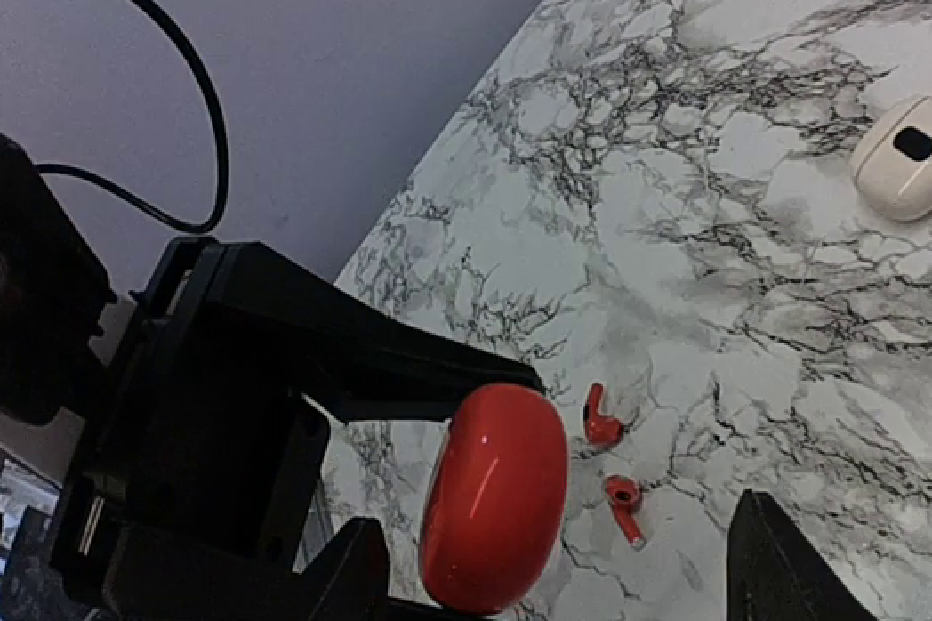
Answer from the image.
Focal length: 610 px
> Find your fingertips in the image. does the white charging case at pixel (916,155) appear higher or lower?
Higher.
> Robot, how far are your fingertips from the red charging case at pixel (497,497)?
0.011 metres.
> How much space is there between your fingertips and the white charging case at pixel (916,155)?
0.198 metres.
